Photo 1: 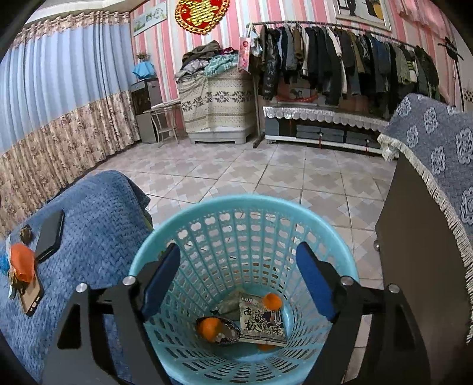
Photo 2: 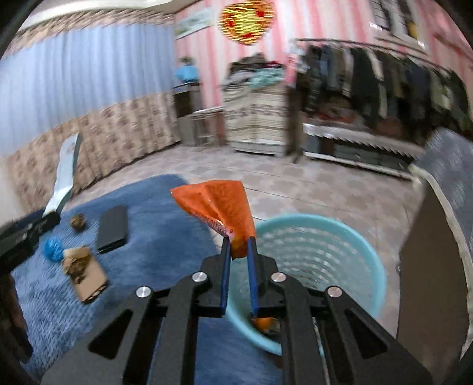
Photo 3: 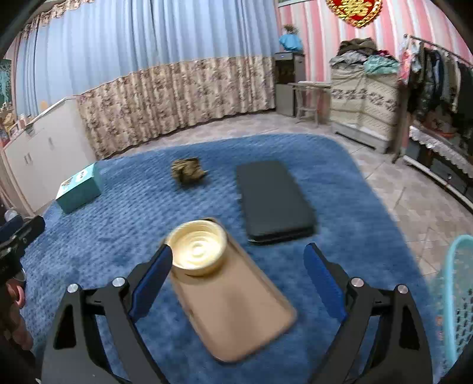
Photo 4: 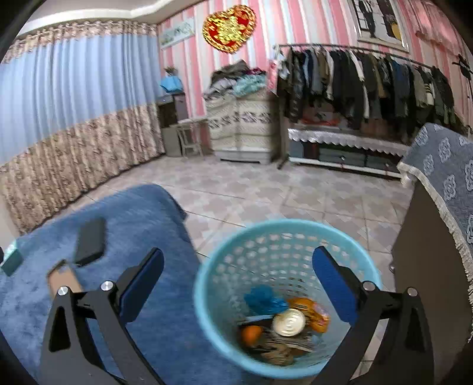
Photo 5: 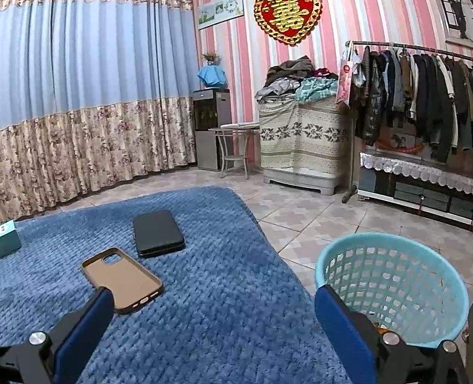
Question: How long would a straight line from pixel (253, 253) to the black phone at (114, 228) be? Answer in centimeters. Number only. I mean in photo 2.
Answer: 36.2

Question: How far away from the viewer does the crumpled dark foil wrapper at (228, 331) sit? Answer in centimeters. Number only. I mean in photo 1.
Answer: 23.8

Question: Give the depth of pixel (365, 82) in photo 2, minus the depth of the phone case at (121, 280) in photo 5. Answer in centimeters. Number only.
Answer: 76.5

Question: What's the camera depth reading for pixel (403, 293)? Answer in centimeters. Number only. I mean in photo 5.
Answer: 35.0

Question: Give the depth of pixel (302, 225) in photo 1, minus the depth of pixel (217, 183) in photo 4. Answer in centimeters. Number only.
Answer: -144.3

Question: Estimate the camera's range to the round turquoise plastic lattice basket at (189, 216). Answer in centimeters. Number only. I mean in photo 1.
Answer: 25.1

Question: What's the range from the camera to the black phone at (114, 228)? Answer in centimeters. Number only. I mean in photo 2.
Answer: 32.6

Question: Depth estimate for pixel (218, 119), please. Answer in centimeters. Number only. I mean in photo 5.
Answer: 284.2

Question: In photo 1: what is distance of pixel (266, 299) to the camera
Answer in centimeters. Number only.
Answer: 31.5

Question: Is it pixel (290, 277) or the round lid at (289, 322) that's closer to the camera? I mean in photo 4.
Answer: round lid at (289, 322)

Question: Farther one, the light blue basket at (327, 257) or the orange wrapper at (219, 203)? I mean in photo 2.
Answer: light blue basket

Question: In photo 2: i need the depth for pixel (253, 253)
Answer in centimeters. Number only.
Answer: 9.3

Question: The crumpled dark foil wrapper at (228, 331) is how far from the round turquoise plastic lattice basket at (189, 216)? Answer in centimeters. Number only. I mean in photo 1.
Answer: 20.3

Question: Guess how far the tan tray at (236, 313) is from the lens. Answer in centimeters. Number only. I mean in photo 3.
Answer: 12.8

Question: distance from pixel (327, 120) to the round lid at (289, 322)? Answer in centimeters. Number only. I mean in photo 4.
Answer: 210.3

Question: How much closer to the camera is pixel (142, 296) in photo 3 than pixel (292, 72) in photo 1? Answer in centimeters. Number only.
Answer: 121.5

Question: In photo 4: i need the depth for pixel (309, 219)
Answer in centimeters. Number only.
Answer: 107.9

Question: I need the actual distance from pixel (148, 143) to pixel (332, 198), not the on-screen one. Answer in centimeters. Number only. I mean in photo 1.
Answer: 257.8

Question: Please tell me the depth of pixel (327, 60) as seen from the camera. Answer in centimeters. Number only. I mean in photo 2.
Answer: 118.8

